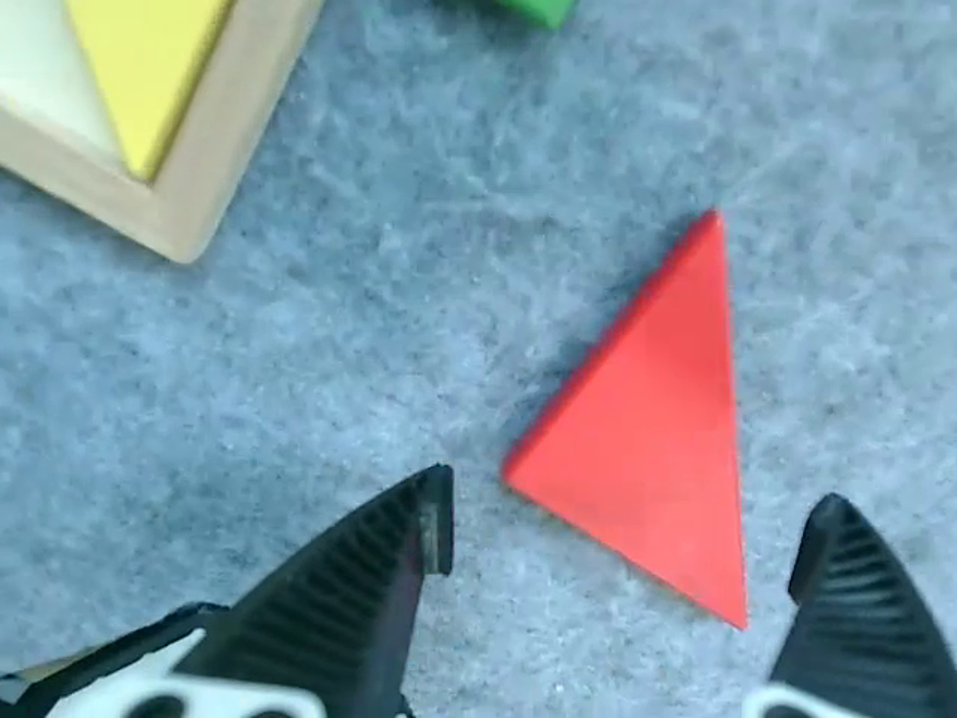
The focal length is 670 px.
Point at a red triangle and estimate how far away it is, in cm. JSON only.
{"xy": [630, 455], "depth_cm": 13.9}
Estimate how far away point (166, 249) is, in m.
0.123
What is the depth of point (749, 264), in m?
0.132
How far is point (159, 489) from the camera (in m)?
0.149
